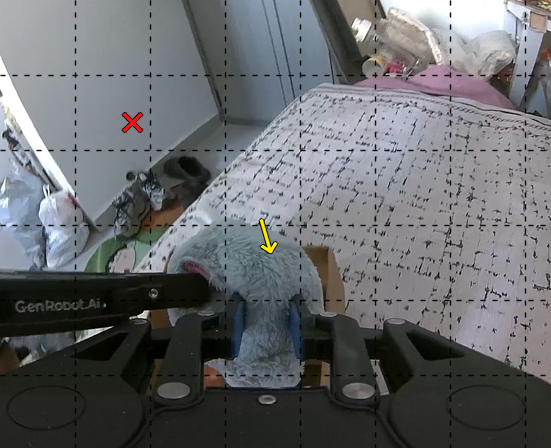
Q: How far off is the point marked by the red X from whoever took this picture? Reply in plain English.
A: 1265 millimeters from the camera.
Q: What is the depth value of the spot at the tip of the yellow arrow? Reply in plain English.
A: About 143 millimeters.
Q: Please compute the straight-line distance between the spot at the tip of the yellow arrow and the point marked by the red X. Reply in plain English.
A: About 1373 millimeters, straight-line.
